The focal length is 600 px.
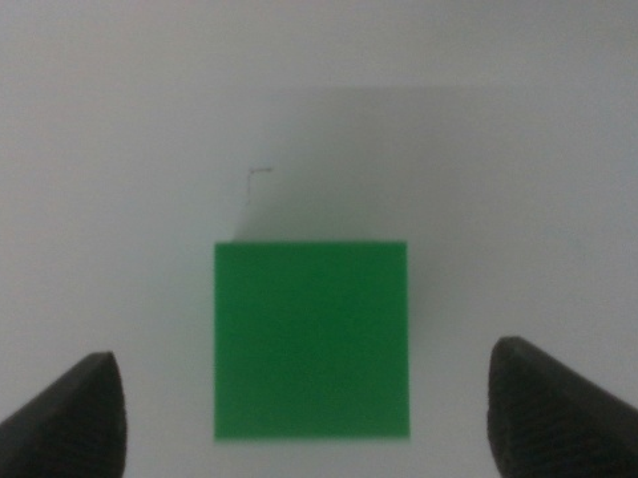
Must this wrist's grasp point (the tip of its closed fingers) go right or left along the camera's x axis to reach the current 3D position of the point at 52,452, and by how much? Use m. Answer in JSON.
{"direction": "left", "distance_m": 0.039}

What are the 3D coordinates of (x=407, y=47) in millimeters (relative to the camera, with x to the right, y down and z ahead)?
(29, -64, 202)

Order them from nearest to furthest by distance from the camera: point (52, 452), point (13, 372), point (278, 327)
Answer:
point (52, 452)
point (278, 327)
point (13, 372)

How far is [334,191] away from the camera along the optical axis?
0.651 feet

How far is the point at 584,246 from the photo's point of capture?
20.3 centimetres

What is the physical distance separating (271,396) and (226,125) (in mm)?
93

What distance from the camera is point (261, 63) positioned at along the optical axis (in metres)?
0.198

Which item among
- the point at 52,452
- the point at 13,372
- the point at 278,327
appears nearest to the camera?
the point at 52,452

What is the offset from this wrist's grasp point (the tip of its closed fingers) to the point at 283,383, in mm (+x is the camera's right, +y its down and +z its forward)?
(-8, 6, 28)

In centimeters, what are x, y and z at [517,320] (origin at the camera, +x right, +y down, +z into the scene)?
(6.6, 2.7, 20.2)

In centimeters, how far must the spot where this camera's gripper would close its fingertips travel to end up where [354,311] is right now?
3.3

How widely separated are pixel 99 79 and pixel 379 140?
94mm

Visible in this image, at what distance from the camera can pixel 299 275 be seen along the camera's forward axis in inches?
5.78

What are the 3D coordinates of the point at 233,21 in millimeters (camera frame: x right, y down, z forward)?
(-28, -72, 198)

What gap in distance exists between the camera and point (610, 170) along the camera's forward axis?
0.204 metres

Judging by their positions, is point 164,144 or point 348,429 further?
point 164,144

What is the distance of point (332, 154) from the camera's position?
199mm

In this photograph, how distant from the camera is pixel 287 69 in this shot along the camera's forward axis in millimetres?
199

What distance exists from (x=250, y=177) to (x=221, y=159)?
1.1 cm

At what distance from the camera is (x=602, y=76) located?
0.674 feet

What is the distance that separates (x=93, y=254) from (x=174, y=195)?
0.032 metres

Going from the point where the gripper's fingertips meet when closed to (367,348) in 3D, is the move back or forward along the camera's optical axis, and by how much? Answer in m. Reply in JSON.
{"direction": "forward", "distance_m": 0.030}

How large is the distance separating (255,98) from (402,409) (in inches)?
4.24

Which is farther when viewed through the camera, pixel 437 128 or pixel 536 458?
pixel 437 128

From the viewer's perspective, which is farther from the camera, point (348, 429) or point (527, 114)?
point (527, 114)

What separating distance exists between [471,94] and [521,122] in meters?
0.019

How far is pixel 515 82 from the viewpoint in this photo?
0.203m
